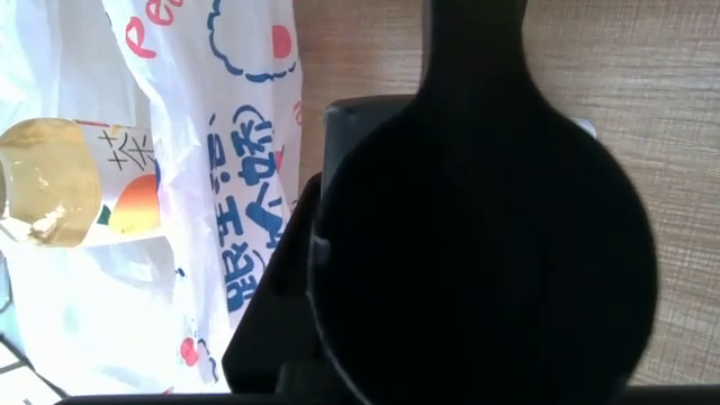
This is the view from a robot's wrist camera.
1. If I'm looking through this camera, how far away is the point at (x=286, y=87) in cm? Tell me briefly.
22.5 centimeters or so.
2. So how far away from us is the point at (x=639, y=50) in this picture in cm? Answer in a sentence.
Its depth is about 16.1 centimeters.
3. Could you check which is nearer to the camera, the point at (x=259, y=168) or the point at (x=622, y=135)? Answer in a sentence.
The point at (x=622, y=135) is closer to the camera.
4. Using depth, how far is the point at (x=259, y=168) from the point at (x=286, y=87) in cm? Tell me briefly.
Around 5.5 centimeters.
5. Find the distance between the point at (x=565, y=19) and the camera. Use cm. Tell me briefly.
Estimated at 17.4 centimeters.
